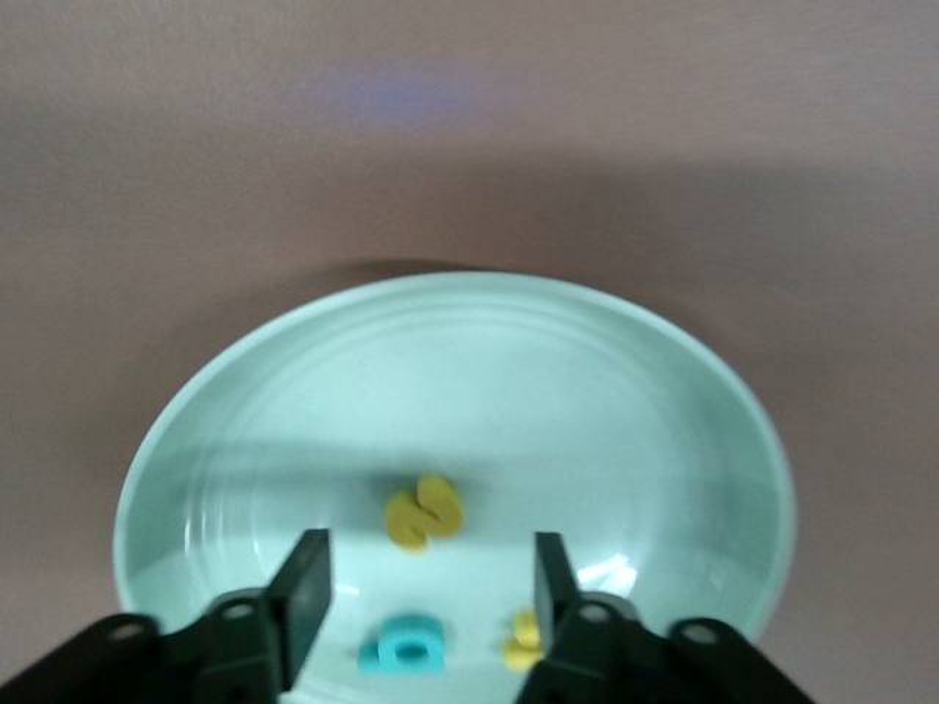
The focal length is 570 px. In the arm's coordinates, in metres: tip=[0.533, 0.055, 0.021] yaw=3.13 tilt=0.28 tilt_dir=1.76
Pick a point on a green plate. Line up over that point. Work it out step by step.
Green plate: pixel (644, 383)
Where the gripper would land: (435, 526)
Gap right in the image ≈ 0.062 m
Gap up in the image ≈ 0.046 m
Image right, in the arm's axes = (cos(yaw), sin(yaw)) = (cos(3.13), sin(3.13)) = (-1.000, 0.012)
Image up, in the arm's axes = (-sin(yaw), cos(yaw)) = (-0.012, -1.000)
Move = gap right * image right + gap up * image up = 0.062 * (-1.000, 0.012) + 0.046 * (-0.012, -1.000) = (-0.063, -0.045) m
New position = tip + move = (0.533, 0.055) + (-0.063, -0.045) = (0.470, 0.010) m
Distance to move = sqrt((-0.063)^2 + (-0.045)^2) = 0.077 m
Lined up before the move (within 0.02 m)? 0.077 >= 0.02, so no
